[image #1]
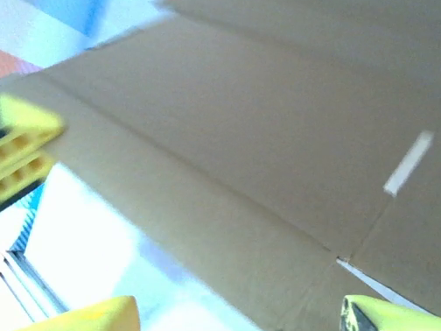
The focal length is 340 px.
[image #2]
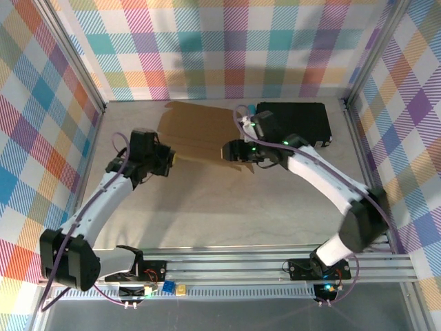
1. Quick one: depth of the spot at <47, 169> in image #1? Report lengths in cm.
Close to 23.0 centimeters.
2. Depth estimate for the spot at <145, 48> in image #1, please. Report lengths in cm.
About 29.7 centimeters from the camera.
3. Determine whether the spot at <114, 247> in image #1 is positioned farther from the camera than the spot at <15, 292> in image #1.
No
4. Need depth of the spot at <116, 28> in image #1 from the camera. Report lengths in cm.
Approximately 56.5 centimeters.
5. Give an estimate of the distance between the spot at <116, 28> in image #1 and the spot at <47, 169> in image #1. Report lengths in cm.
It's about 40.6 centimeters.
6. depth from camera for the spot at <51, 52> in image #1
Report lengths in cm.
62.9 centimeters.
